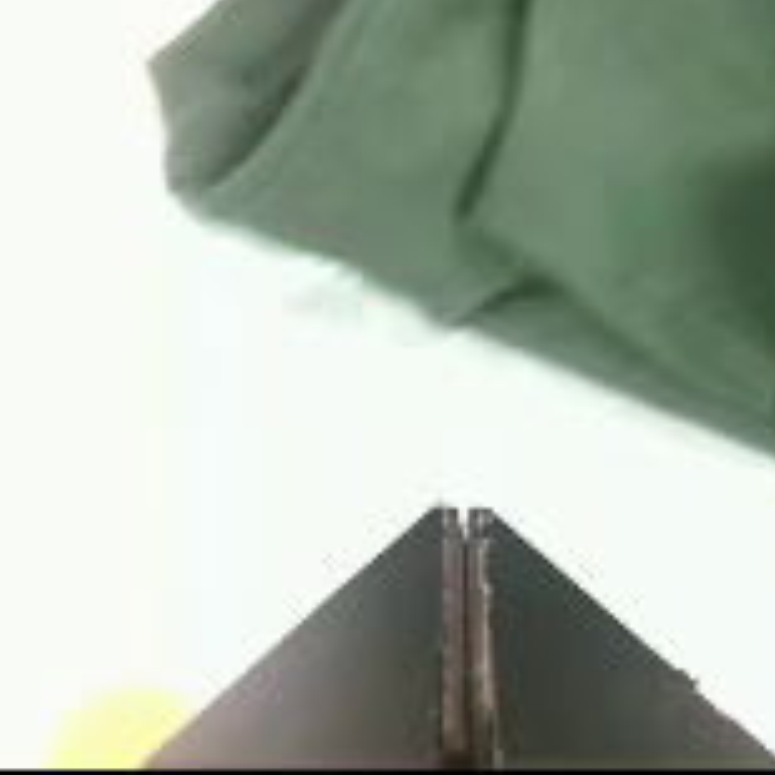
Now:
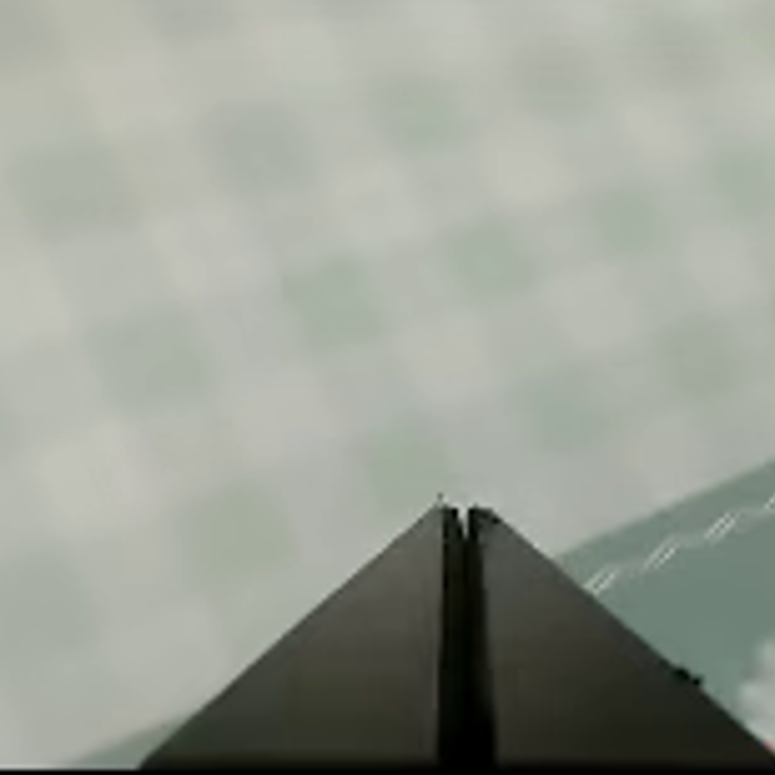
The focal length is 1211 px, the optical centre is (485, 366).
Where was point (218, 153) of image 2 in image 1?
out of view
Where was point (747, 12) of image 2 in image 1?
out of view
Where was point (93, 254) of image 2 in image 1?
out of view
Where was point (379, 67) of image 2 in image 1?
out of view
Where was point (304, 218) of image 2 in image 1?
out of view
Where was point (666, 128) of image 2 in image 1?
out of view
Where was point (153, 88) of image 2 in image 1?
out of view
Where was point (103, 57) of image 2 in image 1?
out of view
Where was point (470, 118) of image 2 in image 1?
out of view
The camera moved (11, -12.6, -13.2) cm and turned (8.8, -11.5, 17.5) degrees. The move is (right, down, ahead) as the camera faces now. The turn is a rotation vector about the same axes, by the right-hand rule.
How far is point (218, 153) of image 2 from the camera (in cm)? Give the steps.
Same point in image 1: out of view, so can't triangulate
Depth by eye ≈ 49.3 cm
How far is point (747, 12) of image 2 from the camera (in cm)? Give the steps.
Same point in image 1: out of view, so can't triangulate
Depth by eye ≈ 61.0 cm
